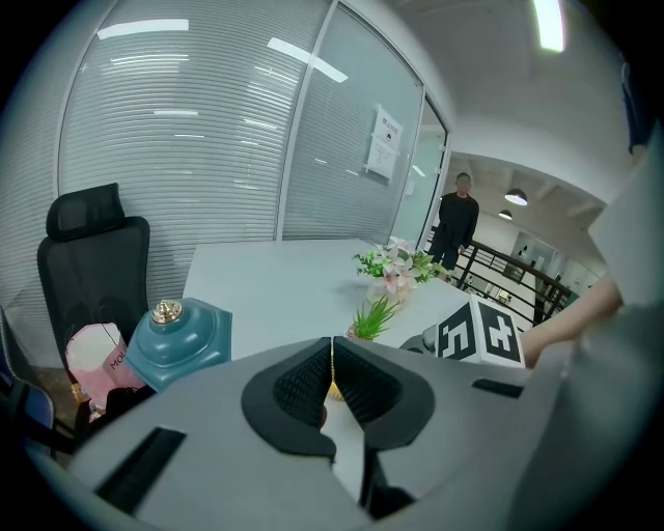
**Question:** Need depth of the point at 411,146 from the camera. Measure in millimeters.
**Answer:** It's 1139 mm away.

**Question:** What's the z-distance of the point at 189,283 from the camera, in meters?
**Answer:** 0.336 m.

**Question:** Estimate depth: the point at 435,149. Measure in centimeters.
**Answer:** It's 155.0 cm away.

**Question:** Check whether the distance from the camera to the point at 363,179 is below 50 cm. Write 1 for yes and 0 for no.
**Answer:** 0

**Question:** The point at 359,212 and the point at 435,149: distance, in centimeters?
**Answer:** Around 165.0 cm.

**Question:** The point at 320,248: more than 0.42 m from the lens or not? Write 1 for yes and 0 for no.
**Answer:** 1

